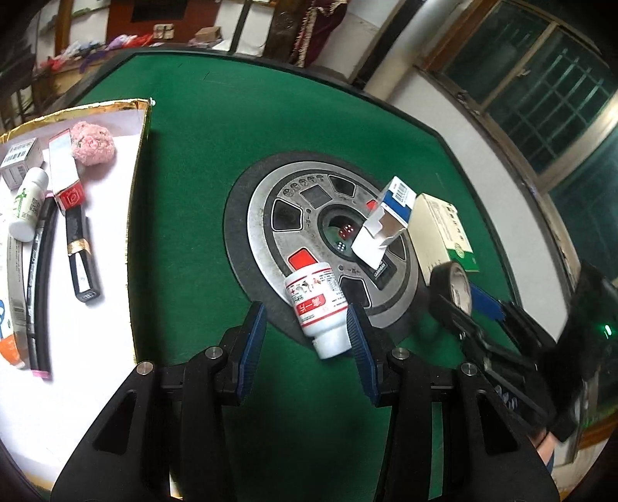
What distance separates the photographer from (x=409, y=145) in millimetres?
426

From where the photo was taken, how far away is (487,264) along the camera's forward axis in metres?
0.346

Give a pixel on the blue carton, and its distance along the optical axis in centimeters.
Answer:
(386, 216), 21.7 centimeters

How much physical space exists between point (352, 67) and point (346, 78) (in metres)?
0.135

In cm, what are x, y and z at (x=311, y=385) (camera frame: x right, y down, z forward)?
(0.4, 9.5, 15.3)

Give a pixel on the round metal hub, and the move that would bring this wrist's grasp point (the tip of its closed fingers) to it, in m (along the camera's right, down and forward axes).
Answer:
(332, 247), offset (0.025, -0.040, 0.086)

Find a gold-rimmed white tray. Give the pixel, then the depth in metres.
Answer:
[114, 193], 0.151 metres

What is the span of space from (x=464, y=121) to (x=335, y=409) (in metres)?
1.656

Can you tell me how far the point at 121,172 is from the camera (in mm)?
161

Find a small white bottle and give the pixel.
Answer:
[27,205]

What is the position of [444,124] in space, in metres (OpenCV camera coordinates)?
(0.941, -0.871, 1.242)

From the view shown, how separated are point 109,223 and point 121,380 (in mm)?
118

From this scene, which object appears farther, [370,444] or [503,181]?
[503,181]

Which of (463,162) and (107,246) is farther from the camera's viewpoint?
(463,162)

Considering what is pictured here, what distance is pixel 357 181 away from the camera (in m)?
0.282

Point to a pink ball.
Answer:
[94, 144]

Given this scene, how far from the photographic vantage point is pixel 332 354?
0.147 m

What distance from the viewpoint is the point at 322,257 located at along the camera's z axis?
0.207 m

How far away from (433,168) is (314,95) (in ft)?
0.927

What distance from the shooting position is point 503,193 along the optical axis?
2.979 feet

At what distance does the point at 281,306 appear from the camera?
173 millimetres

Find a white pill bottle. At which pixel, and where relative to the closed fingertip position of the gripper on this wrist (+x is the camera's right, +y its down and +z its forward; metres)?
(319, 307), offset (0.009, 0.000, 0.018)

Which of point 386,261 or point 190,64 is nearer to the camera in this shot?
point 386,261
